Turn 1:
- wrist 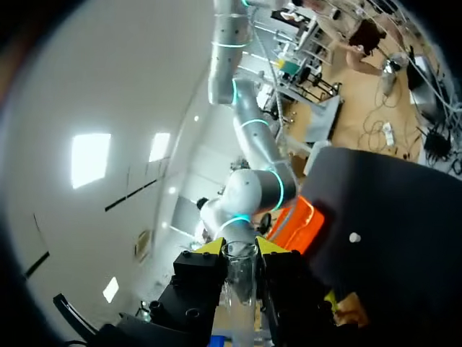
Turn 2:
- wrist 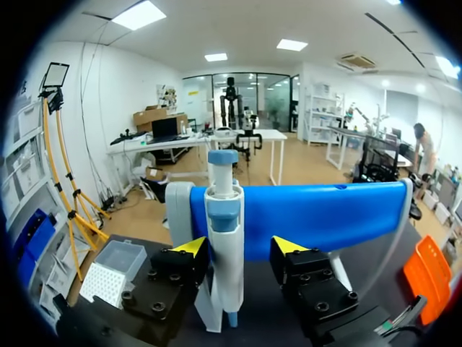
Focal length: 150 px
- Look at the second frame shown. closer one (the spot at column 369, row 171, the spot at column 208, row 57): The spot at column 369, row 171.
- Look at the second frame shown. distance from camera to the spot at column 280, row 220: 0.12 meters.
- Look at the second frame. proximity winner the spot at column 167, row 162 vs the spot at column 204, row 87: The spot at column 167, row 162.
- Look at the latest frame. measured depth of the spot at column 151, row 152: 2.70 meters.
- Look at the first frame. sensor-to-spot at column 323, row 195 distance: 0.49 meters.
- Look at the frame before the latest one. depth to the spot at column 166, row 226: 5.20 meters.
